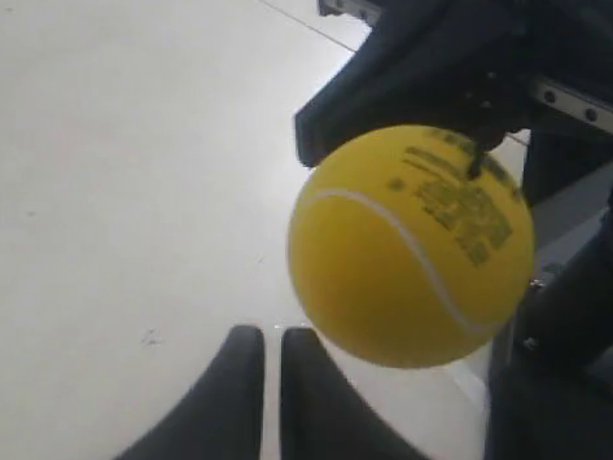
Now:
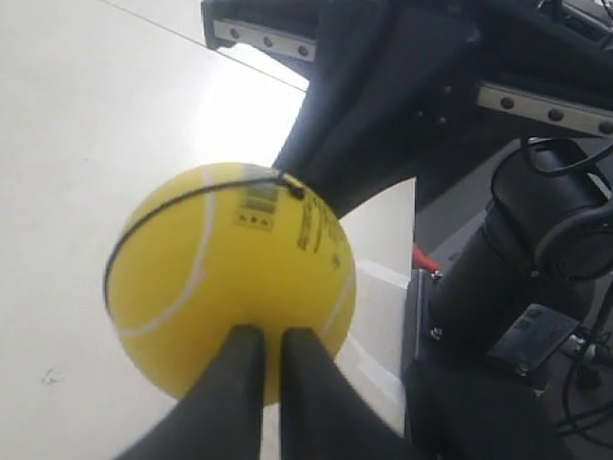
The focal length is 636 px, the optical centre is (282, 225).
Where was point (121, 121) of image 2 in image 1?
[230, 98]
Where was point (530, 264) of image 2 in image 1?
out of view
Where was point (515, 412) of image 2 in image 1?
[607, 435]
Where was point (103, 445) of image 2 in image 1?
hidden
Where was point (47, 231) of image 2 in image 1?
[155, 199]
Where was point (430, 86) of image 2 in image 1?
moved
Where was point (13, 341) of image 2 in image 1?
[119, 300]
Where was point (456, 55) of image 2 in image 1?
moved
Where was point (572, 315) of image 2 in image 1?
out of view
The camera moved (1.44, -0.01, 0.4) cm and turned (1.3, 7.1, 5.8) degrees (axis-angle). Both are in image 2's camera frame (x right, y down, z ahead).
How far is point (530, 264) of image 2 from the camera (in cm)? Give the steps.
Same point in image 1: out of view, so can't triangulate
Estimated depth ≈ 45.3 cm
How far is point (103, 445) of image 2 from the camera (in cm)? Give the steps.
Same point in image 1: hidden, so can't triangulate
Estimated depth ≈ 36.2 cm
